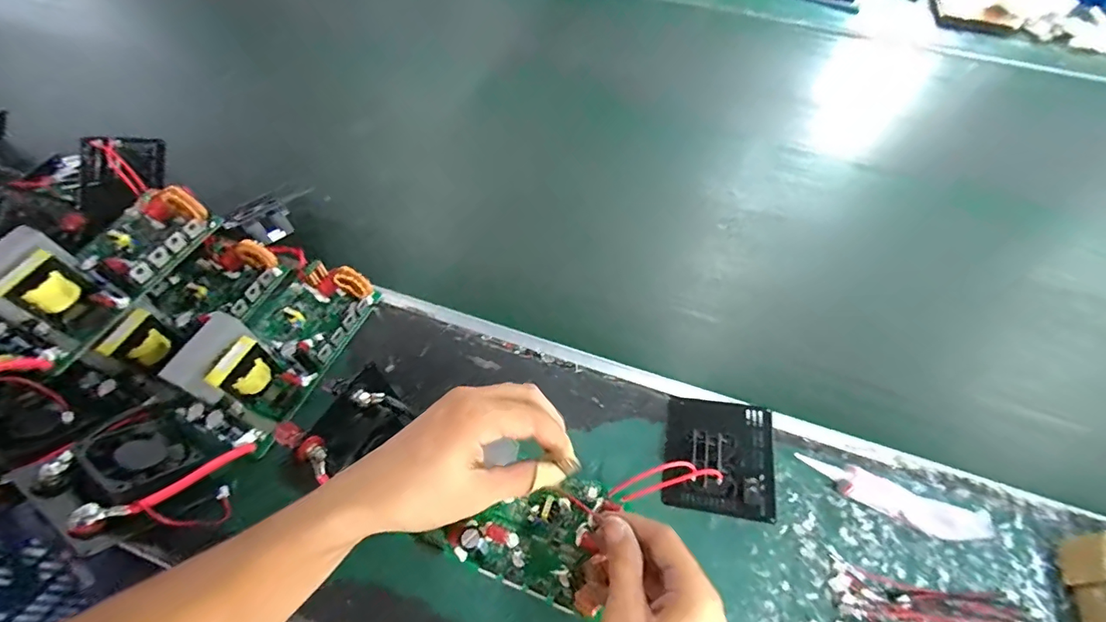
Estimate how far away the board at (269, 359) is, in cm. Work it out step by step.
Edge pixels: (344, 268), (230, 416)
Actual size ≈ 17.5 cm
Size in pixels = sqrt((344 - 230)^2 + (416 - 268)^2) = 187 px
Focal length ≈ 480 px
Depth = focal length * actual size / size in pixels = 480 * 17.5 / 187 = 44.9 cm
